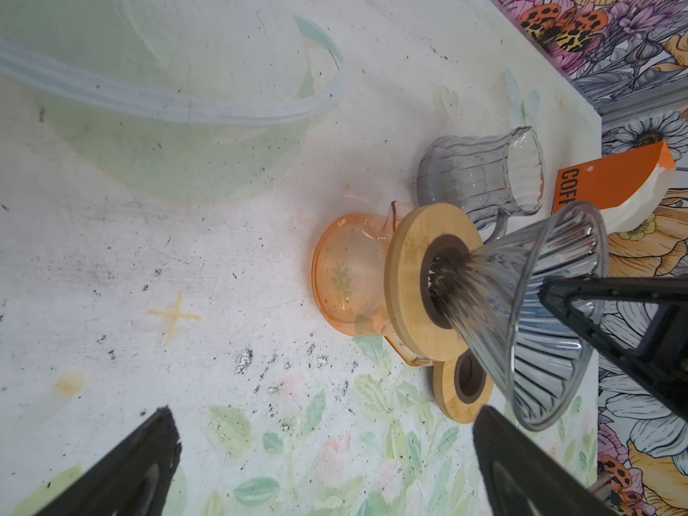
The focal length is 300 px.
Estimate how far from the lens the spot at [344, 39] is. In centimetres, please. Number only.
28.8
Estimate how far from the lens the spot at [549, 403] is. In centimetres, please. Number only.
17.8
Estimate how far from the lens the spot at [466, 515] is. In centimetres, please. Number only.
38.6
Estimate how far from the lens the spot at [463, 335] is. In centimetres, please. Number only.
20.0
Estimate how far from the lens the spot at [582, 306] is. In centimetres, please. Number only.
21.0
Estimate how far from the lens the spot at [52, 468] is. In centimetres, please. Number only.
16.5
